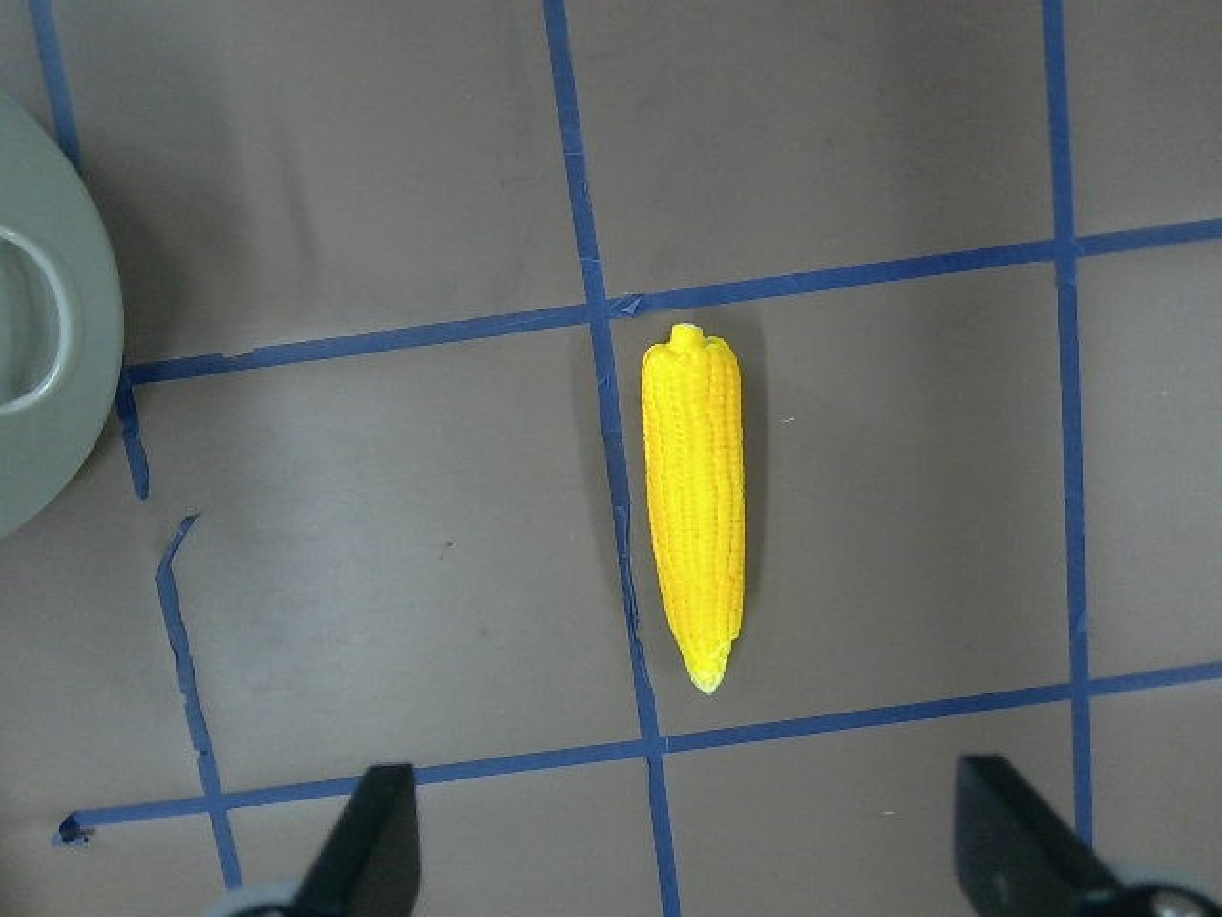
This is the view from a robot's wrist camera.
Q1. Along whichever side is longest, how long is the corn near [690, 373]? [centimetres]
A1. 18.6cm, roughly.

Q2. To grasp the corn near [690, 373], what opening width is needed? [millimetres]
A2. I'd say 45mm.

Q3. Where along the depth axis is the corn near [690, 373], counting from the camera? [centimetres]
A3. 41.0cm from the camera.

